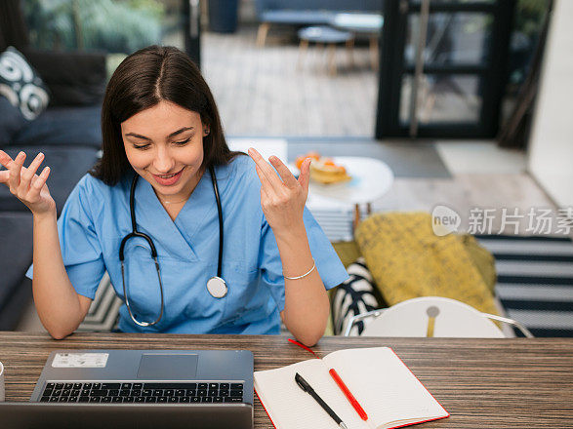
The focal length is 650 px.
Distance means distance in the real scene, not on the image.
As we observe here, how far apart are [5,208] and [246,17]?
644cm

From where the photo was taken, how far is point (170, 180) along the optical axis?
1.26 meters

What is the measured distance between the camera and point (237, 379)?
1.10 meters

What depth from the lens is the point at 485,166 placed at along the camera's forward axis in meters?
4.38

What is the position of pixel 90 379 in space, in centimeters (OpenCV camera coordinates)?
(-33, 28, 108)

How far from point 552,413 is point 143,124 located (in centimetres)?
86

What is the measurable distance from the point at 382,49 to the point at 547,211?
5.30 feet

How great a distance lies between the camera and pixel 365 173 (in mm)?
3226

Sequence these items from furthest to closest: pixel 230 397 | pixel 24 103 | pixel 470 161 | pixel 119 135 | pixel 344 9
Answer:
pixel 344 9
pixel 470 161
pixel 24 103
pixel 119 135
pixel 230 397

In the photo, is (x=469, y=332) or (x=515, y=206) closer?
(x=469, y=332)

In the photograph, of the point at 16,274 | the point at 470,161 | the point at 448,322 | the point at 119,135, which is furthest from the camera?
the point at 470,161

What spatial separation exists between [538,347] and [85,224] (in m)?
0.93

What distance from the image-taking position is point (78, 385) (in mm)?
1067

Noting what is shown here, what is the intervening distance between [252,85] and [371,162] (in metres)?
3.12

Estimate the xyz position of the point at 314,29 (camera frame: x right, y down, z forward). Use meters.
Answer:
(0.30, -1.94, 6.89)

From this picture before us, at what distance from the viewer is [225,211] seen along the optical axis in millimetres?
1386

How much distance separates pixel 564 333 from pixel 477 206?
1.24 metres

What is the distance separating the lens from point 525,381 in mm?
1151

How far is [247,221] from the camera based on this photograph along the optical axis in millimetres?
1371

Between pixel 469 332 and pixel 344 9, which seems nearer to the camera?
pixel 469 332

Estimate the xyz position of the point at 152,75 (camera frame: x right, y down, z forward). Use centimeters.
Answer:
(-25, -26, 122)

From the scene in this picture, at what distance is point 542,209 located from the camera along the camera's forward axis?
12.3 ft
